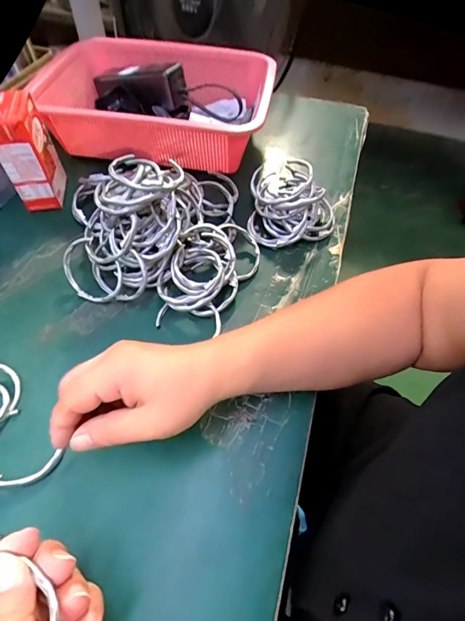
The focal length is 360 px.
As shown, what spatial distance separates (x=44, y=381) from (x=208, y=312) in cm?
15.5

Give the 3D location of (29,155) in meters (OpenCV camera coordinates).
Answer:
(-0.214, -0.164, 0.375)

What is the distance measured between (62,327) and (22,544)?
0.197m

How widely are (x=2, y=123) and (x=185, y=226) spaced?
0.659ft

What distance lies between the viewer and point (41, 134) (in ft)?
1.309

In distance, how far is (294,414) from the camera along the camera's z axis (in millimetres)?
295

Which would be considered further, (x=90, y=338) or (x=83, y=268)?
(x=83, y=268)

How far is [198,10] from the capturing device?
62.3cm

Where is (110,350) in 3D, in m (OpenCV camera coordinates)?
(-0.082, 0.027, 0.239)

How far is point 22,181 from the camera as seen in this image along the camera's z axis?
0.398m

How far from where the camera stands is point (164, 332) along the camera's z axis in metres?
0.338

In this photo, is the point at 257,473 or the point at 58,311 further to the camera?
the point at 58,311

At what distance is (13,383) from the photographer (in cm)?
30.2

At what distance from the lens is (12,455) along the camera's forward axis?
27.4 cm

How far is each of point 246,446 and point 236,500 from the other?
1.53 inches

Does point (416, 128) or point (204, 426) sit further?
point (416, 128)

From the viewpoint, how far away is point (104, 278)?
1.218 ft

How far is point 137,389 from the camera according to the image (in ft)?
0.728

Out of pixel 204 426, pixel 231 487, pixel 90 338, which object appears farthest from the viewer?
pixel 90 338

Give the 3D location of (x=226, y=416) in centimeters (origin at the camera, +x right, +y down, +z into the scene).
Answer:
(-0.5, 8.7, 29.4)

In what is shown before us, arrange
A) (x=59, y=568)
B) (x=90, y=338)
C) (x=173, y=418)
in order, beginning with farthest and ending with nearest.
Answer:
1. (x=90, y=338)
2. (x=173, y=418)
3. (x=59, y=568)

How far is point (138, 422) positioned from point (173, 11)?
0.751 meters

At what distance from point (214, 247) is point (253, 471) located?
0.221 m
